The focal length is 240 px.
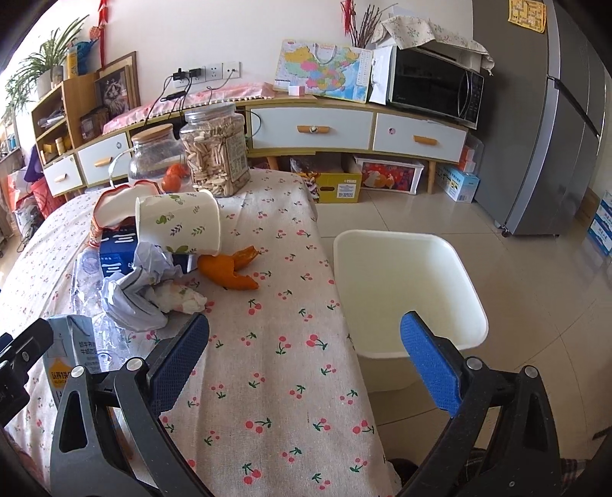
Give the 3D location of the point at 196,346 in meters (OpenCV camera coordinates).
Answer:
(-0.048, 0.043, 0.089)

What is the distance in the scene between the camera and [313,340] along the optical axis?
8.46 inches

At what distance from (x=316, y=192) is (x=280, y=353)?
0.837 meters

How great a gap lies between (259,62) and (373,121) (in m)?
0.607

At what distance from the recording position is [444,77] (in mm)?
632

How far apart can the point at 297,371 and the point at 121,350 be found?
168 mm

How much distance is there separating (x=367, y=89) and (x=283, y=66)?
0.398 m

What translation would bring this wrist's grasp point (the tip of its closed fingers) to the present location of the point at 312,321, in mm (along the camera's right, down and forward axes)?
(5, 36, 103)

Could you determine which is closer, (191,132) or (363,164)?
(191,132)

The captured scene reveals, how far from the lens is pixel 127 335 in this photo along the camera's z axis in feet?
0.553

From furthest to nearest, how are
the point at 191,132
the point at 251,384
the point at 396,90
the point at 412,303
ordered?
the point at 396,90 → the point at 412,303 → the point at 191,132 → the point at 251,384

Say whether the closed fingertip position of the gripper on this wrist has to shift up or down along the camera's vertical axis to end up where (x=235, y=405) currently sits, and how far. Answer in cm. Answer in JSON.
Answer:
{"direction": "down", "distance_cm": 8.7}

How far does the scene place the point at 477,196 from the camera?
962mm

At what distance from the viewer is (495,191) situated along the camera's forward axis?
837 millimetres

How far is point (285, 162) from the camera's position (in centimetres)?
92.8

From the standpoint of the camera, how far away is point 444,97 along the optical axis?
0.687 metres

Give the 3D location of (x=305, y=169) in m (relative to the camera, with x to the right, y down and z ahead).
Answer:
(-0.002, -0.328, 0.937)

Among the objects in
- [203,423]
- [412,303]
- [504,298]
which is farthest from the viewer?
[504,298]

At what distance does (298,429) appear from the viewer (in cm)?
14.5

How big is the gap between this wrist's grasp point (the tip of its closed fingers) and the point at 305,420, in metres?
0.102

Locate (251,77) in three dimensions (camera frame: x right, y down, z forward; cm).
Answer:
(-25.6, -81.2, 87.1)

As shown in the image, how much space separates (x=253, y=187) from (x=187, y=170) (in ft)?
0.423

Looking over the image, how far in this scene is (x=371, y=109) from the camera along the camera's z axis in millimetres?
776

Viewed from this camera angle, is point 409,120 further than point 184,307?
Yes

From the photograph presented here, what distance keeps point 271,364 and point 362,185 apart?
99.9cm

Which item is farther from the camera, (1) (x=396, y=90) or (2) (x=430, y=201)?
(2) (x=430, y=201)

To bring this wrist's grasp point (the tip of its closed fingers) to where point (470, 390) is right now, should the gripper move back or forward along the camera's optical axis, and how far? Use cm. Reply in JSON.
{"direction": "back", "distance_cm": 8.0}
